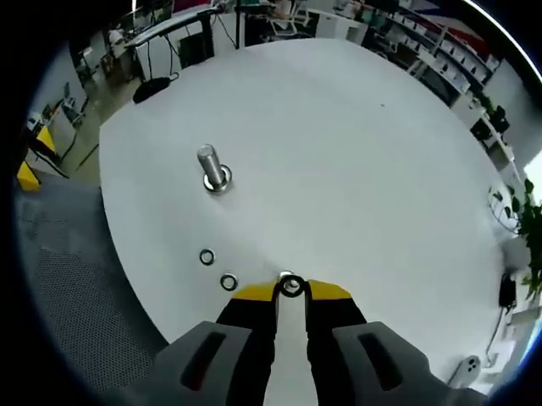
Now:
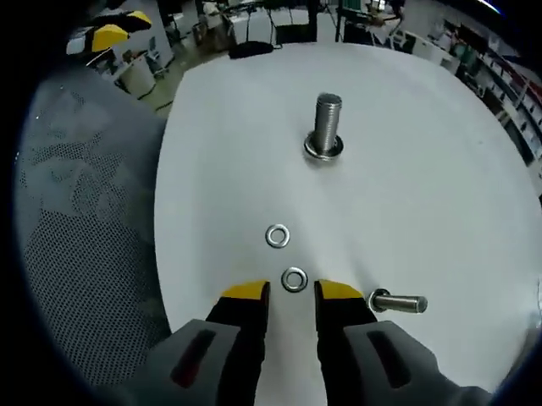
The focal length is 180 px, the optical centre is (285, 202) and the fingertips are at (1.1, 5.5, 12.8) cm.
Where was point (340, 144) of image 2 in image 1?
[229, 172]
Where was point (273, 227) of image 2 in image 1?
[203, 251]
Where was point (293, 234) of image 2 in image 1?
[217, 252]
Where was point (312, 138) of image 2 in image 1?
[207, 176]
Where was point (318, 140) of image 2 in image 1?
[212, 178]
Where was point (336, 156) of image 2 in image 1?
[230, 182]
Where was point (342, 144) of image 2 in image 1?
[230, 171]
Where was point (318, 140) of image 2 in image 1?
[211, 178]
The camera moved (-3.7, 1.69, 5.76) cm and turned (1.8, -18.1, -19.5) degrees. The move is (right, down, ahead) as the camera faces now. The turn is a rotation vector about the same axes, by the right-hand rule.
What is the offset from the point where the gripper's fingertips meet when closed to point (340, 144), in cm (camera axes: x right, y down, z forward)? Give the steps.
In image 1: (229, 172)
Lens distortion: too large to triangulate
Depth by eye: about 15.4 cm
Right of the camera: about 5.0 cm
Down from the camera: about -5.4 cm
Offset = (right, down, depth) - fingertips = (5.0, -5.4, 15.4) - (1.1, 5.5, 12.8) = (3.9, -10.9, 2.6) cm
Between the fingers? no
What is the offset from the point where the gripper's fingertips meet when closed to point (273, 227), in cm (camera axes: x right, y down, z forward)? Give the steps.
In image 1: (203, 251)
Lens distortion: too large to triangulate
Depth by eye: about 14.1 cm
Right of the camera = (x - centre x) * depth / focal length = (273 - 285) * 14.1 / 180 = -0.9 cm
Down from the camera = (y - centre y) * depth / focal length = (227 - 202) * 14.1 / 180 = 2.0 cm
Offset = (right, down, depth) - fingertips = (-0.9, 2.0, 14.1) - (1.1, 5.5, 12.8) = (-2.0, -3.5, 1.3) cm
Between the fingers? no
